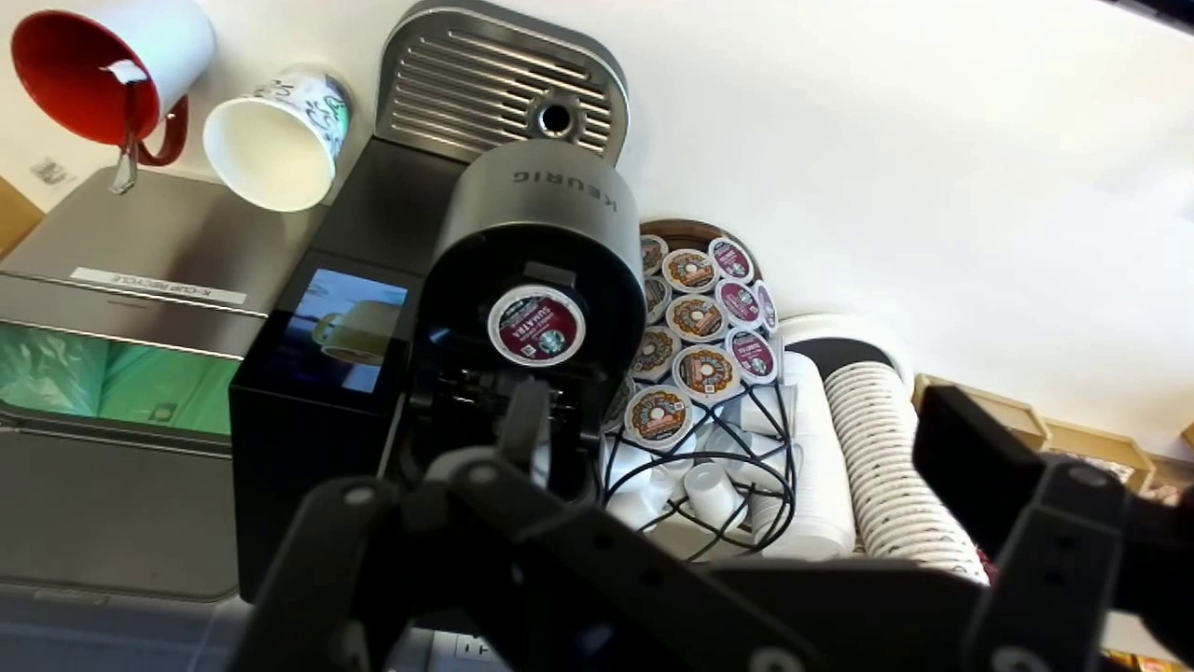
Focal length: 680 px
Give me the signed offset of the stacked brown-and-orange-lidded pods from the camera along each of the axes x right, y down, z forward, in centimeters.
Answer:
(7.6, 2.3, 49.7)
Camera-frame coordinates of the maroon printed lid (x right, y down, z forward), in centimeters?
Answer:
(-3.3, -0.7, 34.9)
